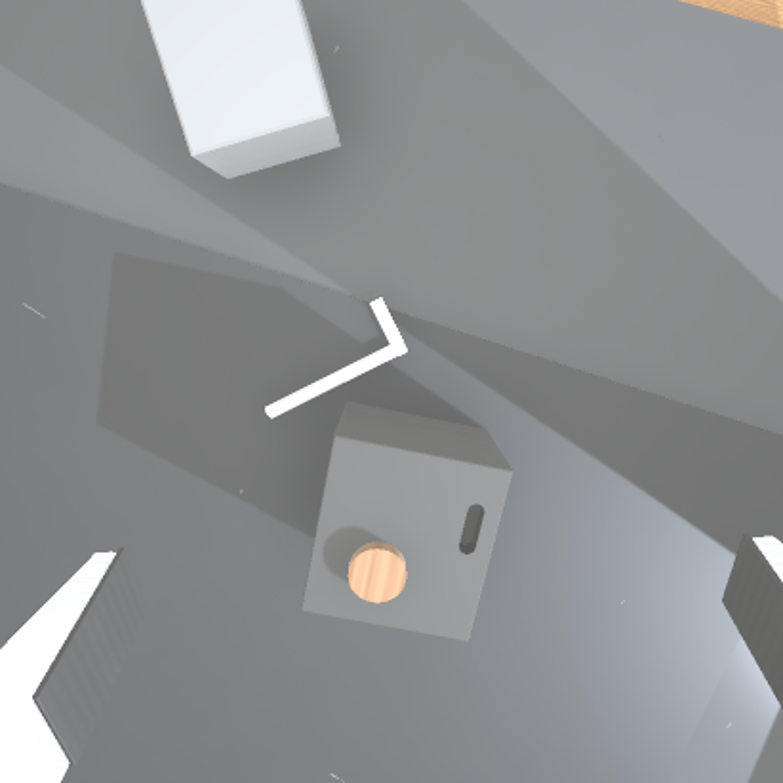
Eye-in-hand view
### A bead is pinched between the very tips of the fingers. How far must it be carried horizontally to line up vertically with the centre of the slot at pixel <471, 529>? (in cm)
4.7 cm

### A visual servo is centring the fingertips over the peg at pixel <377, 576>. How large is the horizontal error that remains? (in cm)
5.8 cm

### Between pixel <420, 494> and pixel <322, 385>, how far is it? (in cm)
7.9 cm

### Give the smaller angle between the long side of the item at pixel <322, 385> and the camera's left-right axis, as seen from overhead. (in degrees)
26 deg

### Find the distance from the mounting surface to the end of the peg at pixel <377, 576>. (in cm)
0.6 cm

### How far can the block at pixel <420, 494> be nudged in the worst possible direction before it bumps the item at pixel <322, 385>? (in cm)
0.9 cm

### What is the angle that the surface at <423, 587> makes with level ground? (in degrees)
0 deg

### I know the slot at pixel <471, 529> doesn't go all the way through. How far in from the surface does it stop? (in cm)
0.9 cm

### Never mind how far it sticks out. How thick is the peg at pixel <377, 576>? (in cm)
2.1 cm

